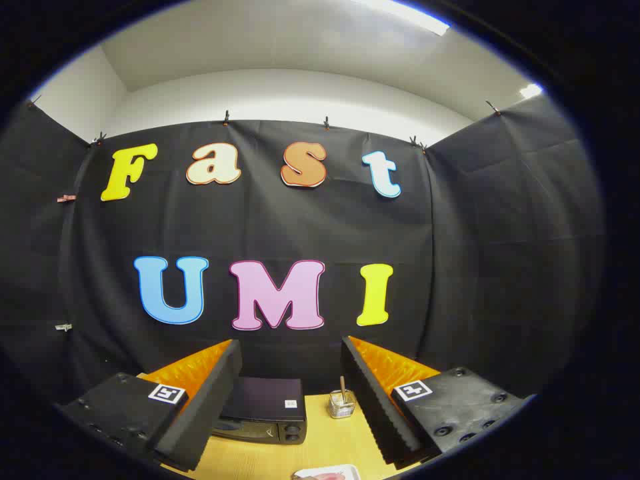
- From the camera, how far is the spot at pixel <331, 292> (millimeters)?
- ~850mm
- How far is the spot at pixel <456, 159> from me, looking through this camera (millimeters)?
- ~958mm
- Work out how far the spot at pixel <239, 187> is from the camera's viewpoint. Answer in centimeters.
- ~82.1cm
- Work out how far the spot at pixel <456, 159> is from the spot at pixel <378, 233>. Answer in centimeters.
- ~69.6cm
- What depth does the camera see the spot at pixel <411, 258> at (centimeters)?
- ~98.4cm
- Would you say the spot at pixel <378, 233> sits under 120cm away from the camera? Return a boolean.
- true
